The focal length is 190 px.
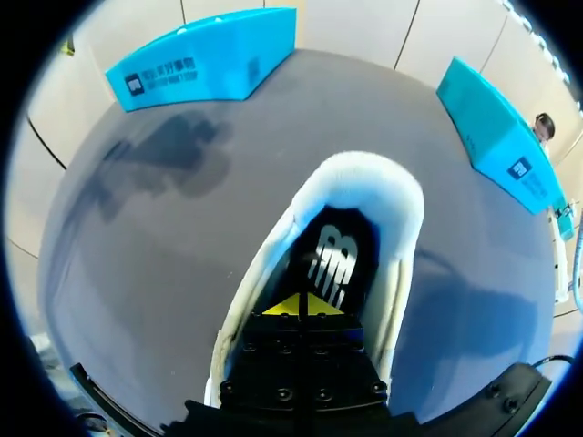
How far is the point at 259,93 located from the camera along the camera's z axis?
0.829 ft

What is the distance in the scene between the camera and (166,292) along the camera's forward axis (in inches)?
5.48

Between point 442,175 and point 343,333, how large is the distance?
0.261m

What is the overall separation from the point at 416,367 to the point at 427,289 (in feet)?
0.279

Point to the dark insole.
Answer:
(332, 264)

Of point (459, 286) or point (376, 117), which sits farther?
point (376, 117)

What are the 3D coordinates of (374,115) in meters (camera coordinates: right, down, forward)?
(0.110, -0.169, 0.249)

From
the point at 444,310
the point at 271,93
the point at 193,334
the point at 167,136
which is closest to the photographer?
the point at 193,334

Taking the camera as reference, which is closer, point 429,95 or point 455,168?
point 455,168

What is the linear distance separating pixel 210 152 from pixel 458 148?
40.7cm

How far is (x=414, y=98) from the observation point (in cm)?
29.9

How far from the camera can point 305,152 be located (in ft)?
0.677

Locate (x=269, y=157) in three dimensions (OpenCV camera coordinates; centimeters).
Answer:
(-3.9, -7.4, 20.1)

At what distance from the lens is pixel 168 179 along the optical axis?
183 millimetres

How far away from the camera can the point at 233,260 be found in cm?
15.7

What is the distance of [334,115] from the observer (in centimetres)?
23.8

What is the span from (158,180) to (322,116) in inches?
9.11

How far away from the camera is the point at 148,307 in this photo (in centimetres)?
13.1
